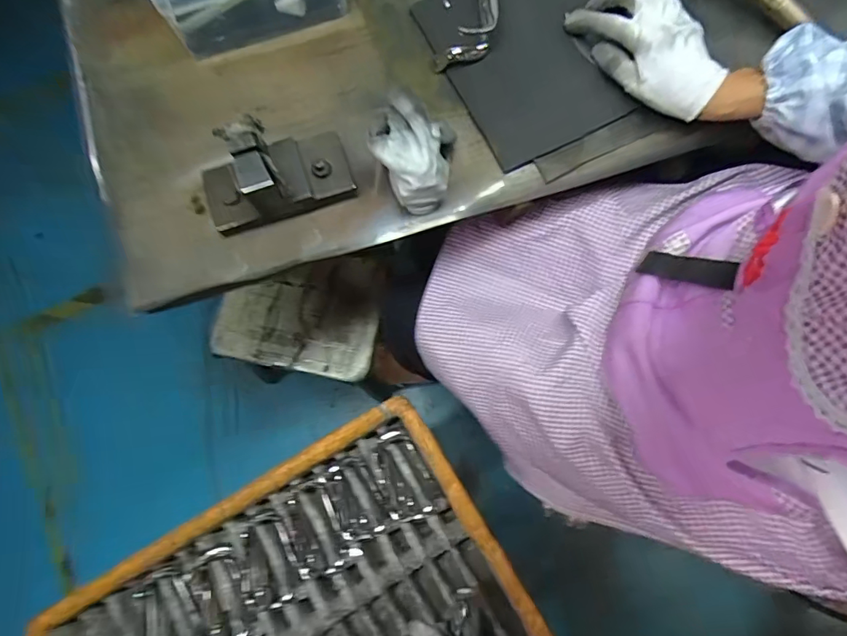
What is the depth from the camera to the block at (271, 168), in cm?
42.9
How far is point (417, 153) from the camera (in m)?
0.398
